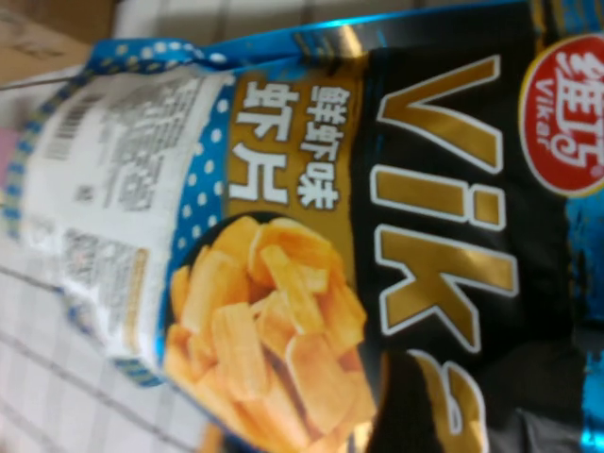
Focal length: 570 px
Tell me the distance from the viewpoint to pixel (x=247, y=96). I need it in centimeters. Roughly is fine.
16
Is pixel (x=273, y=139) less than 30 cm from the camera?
yes
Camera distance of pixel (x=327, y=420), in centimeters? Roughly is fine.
14
